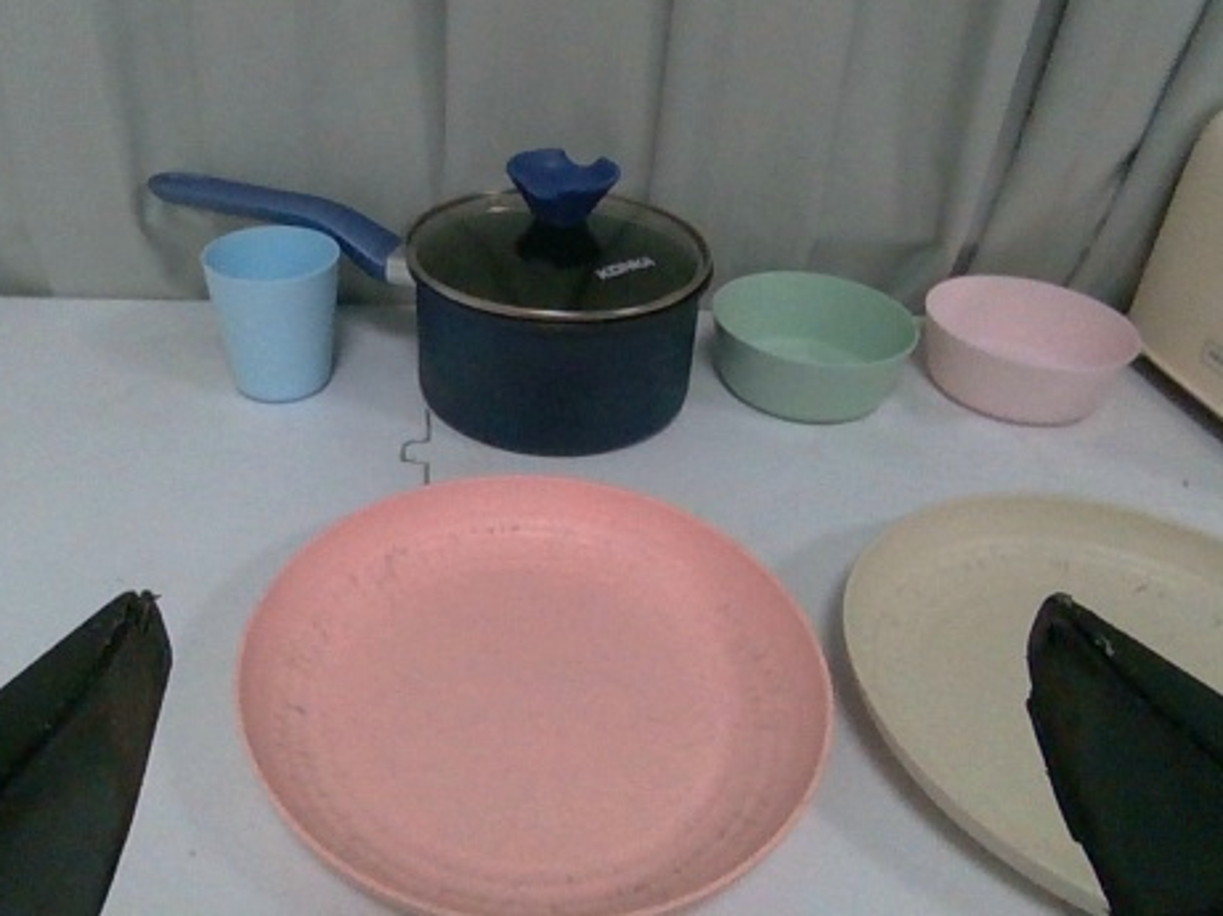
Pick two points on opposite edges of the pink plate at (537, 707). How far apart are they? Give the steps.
Real size: about 21.9 cm
Edge pixels: (240, 706), (831, 706)
Size in the image = 831 - 240 = 591 px
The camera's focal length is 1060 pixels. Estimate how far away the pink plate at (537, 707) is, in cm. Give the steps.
Depth = focal length * real size / size in the image = 1060 * 21.9 / 591 = 39.3 cm
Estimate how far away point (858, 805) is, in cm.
38.4
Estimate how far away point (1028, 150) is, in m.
0.645
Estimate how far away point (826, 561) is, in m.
0.503
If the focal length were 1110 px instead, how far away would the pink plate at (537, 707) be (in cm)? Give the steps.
Depth = focal length * real size / size in the image = 1110 * 21.9 / 591 = 41.1 cm
